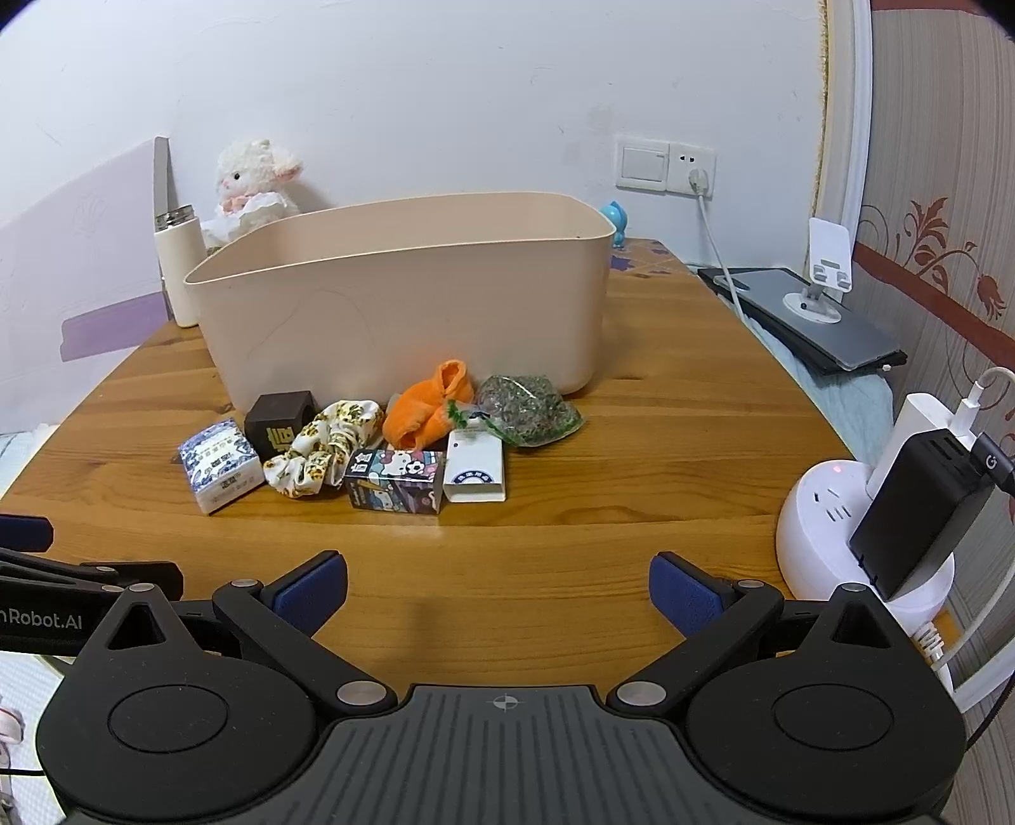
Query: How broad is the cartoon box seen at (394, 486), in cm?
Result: 3.3 cm
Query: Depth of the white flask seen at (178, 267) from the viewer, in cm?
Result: 44.1 cm
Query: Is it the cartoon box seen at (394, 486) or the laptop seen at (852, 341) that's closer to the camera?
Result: the cartoon box
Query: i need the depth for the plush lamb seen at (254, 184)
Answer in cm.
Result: 54.9 cm
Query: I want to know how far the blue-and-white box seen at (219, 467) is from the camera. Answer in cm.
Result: 24.6 cm
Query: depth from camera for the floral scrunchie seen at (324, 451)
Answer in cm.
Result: 24.8 cm
